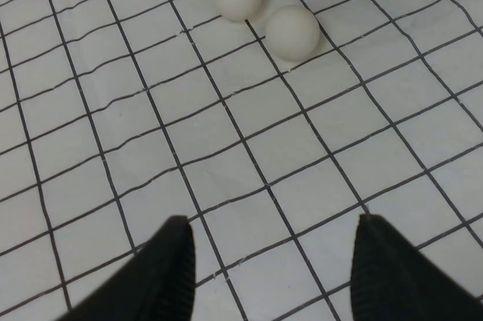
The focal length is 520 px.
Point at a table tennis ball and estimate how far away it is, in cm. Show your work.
Pixel: (294, 31)
Edges: (291, 61), (294, 5)
Size in pixels = sqrt((294 - 291)^2 + (61 - 5)^2) = 56 px
Actual size: about 4.1 cm
Distance from the camera = focal length * actual size / size in pixels = 520 * 4.1 / 56 = 38.1 cm
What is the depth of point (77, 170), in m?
0.377
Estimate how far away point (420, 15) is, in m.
0.408
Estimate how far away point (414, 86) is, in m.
0.377
